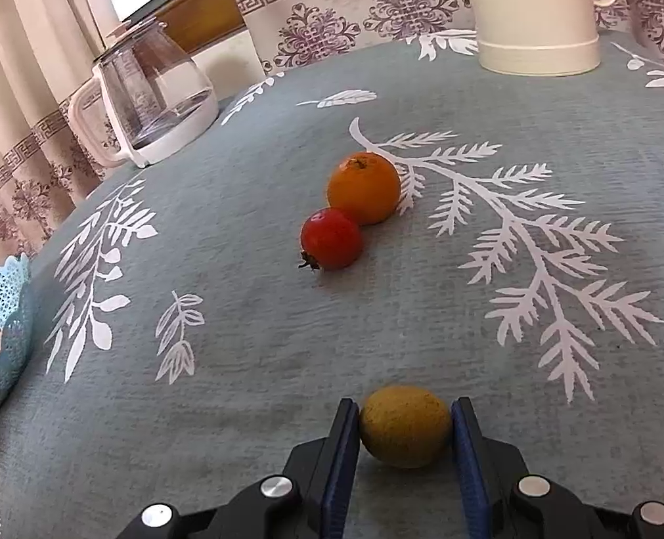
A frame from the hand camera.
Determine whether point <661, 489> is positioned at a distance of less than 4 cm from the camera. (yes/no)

no

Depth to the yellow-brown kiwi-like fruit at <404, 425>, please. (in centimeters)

about 10.4 cm

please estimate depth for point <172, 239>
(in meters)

about 0.305 m

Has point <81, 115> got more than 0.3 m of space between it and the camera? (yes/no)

yes

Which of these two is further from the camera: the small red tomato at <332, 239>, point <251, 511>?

the small red tomato at <332, 239>

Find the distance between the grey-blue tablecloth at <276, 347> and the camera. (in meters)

about 0.176 m

